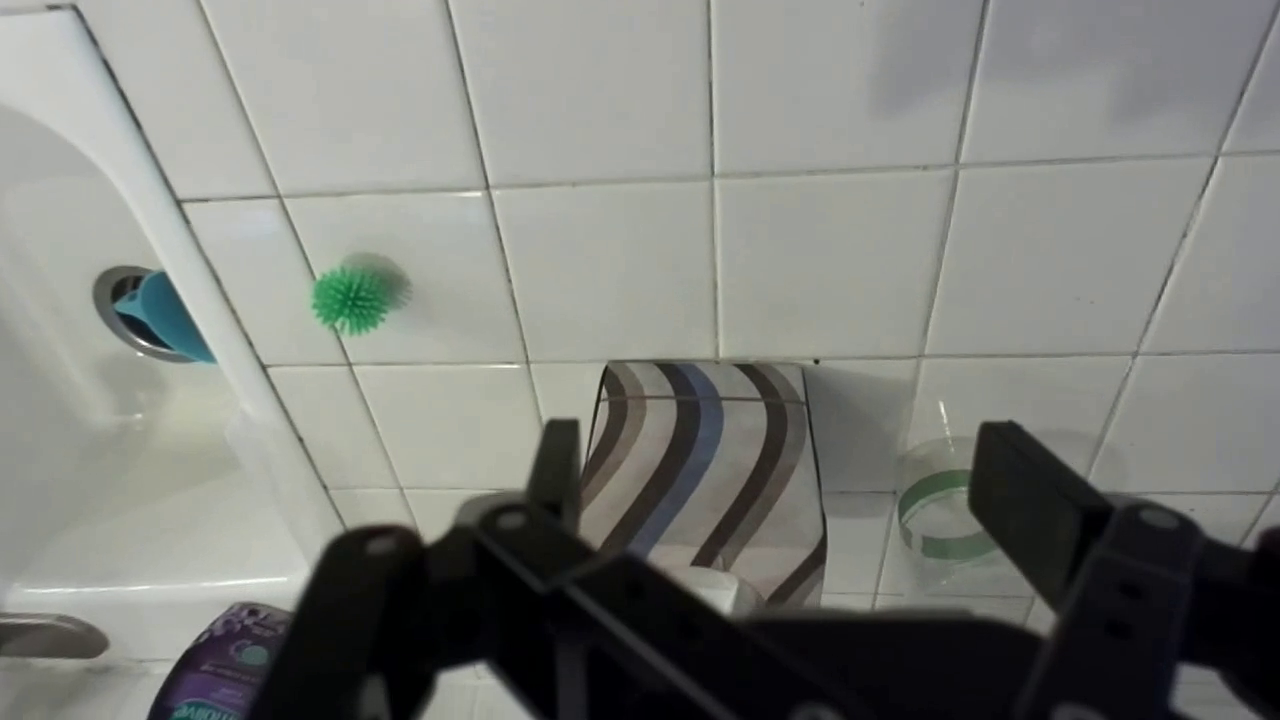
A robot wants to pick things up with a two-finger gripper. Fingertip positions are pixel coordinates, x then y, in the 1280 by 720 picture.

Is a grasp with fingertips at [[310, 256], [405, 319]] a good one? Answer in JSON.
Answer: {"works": true}

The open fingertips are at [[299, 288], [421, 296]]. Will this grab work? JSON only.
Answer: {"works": true}

